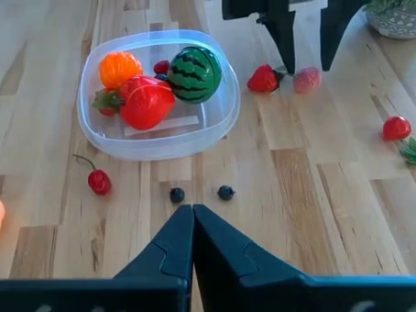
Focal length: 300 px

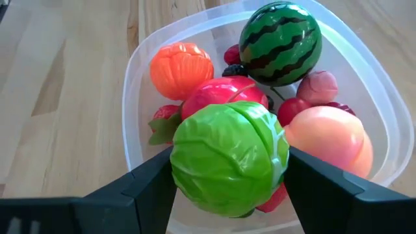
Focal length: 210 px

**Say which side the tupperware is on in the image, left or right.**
left

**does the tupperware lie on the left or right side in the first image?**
left

